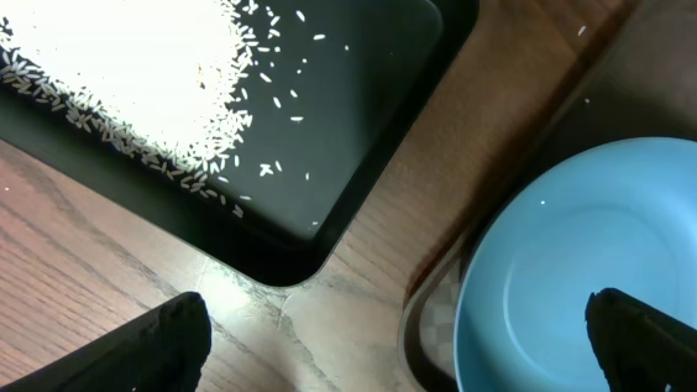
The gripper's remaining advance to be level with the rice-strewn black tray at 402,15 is 0.173 m.
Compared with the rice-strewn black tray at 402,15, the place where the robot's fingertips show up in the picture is lower.
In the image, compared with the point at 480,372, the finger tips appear higher.
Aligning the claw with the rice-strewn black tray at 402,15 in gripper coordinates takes 0.004 m right and 0.051 m up.
